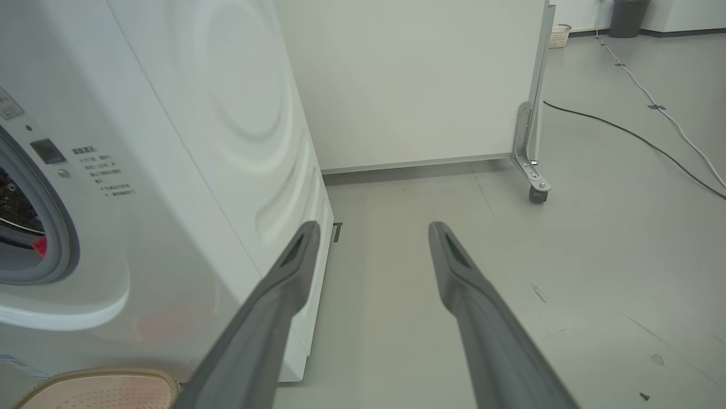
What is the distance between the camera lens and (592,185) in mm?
822

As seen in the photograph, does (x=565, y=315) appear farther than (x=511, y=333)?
Yes

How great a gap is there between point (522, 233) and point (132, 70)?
798 millimetres

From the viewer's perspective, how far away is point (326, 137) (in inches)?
33.95

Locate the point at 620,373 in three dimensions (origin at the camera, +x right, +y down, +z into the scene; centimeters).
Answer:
(44.1, 25.1, 44.3)

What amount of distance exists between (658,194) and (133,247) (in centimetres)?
118.2

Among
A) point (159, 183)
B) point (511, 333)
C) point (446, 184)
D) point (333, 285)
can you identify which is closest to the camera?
point (511, 333)

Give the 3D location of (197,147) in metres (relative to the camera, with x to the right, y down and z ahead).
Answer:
(-0.159, -0.076, 0.270)

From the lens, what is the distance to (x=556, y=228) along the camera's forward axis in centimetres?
71.5

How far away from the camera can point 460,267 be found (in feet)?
0.28

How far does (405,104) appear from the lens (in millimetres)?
793

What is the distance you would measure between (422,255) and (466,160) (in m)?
0.39

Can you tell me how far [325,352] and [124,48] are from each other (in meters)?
0.53

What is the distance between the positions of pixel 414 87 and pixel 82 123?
2.412ft

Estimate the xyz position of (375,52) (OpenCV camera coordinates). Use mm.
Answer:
(40, -445, 713)

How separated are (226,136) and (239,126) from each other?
37mm

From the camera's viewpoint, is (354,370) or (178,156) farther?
(354,370)

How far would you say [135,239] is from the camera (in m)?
0.26

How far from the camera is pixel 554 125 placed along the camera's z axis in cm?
115.8

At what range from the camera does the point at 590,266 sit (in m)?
0.61

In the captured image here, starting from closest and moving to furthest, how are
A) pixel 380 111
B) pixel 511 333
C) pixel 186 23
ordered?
pixel 511 333 → pixel 186 23 → pixel 380 111

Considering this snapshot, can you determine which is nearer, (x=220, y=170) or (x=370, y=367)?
(x=220, y=170)

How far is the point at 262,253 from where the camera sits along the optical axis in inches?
15.10
